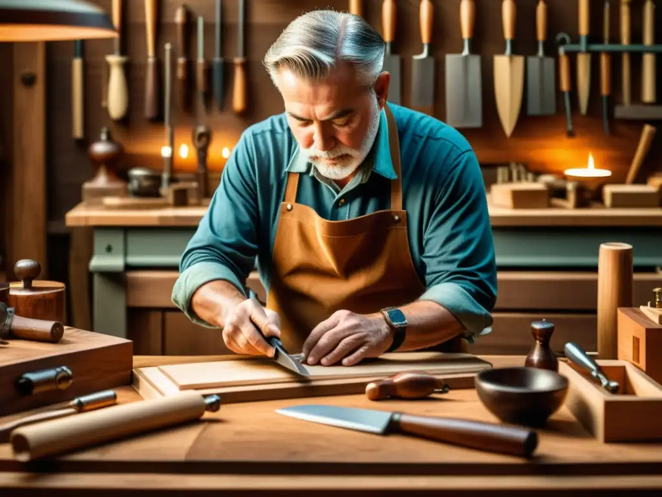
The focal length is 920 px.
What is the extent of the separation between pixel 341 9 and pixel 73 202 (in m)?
1.65

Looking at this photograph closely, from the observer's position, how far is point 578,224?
3.96 m

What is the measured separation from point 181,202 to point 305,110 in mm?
2014

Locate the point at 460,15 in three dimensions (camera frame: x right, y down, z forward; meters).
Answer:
(0.62, -1.12, 4.46)

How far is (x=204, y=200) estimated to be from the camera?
14.1 feet

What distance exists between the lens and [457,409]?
174 centimetres

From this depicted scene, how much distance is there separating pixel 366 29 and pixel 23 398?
3.96ft

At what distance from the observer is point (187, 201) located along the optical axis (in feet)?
13.9

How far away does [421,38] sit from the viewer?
4484mm

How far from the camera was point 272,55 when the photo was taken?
228 centimetres

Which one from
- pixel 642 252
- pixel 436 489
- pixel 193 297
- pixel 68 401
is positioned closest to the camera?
pixel 436 489

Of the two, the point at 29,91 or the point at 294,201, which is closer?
the point at 294,201

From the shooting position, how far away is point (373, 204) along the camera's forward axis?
2.57 meters

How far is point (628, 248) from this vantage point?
2096 millimetres

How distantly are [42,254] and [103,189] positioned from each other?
573mm

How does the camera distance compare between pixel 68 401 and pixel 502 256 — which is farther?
pixel 502 256

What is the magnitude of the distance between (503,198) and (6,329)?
106 inches

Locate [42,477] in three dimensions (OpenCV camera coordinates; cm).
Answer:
(-45, 35, 143)

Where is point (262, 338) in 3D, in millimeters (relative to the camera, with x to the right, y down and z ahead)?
(-145, 192, 1965)

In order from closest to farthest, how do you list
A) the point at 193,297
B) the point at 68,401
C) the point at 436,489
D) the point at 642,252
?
the point at 436,489 → the point at 68,401 → the point at 193,297 → the point at 642,252

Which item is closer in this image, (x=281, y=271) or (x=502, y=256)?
(x=281, y=271)

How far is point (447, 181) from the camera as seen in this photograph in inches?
99.0

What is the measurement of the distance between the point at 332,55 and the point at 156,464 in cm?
116
